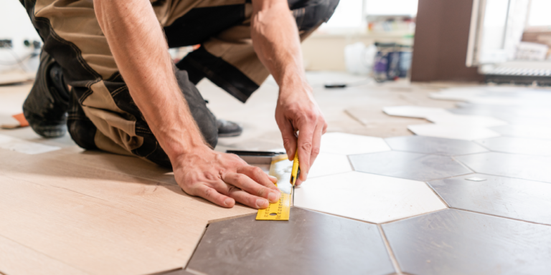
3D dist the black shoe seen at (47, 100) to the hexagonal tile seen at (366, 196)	60 centimetres
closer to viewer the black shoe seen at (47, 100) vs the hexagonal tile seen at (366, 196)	The hexagonal tile
